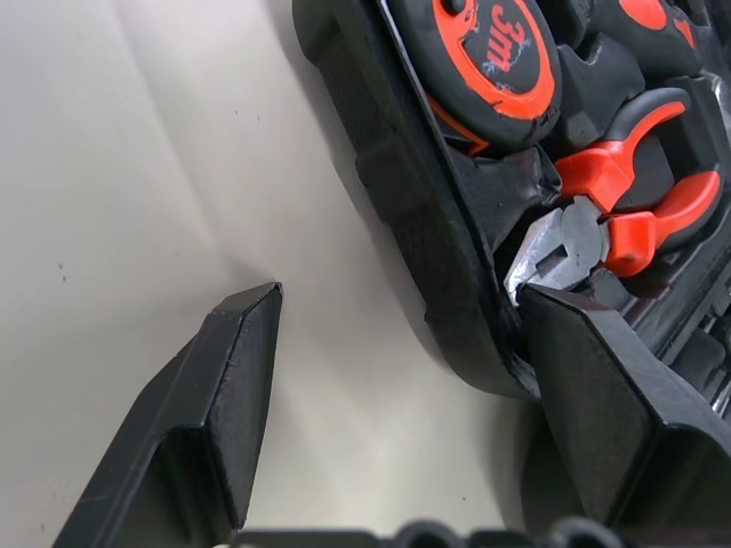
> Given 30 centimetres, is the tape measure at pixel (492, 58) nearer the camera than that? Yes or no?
Yes.
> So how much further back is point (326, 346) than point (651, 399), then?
~4.6 centimetres.
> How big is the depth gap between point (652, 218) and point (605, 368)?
~7.1 centimetres.
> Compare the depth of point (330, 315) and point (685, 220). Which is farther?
Point (685, 220).
